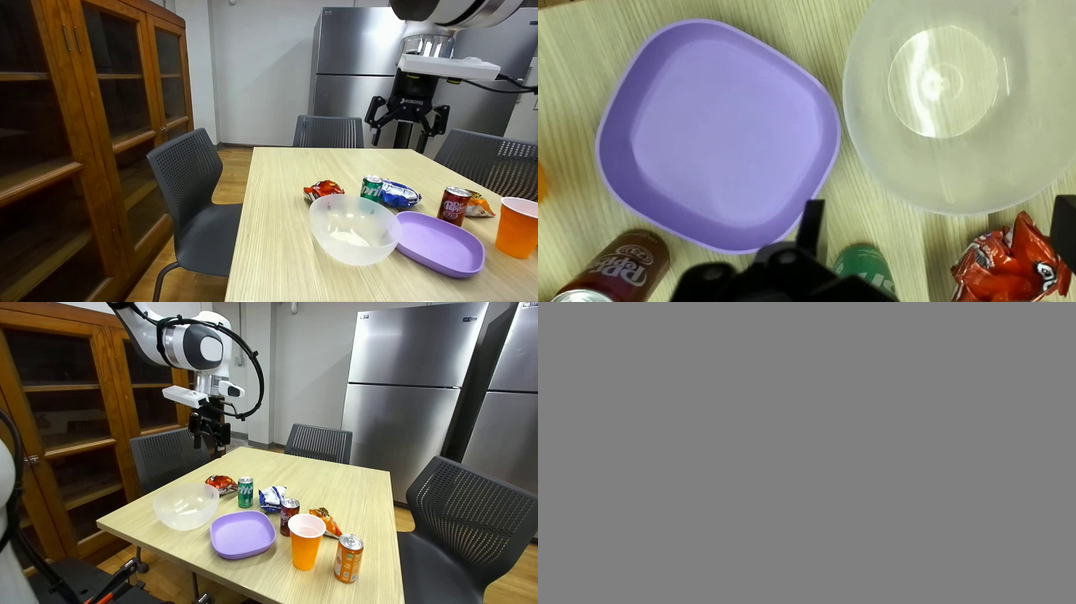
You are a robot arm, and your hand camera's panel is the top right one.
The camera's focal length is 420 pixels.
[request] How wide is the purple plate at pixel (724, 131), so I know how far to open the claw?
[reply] Width-wise, the purple plate at pixel (724, 131) comes in at 18.4 cm.
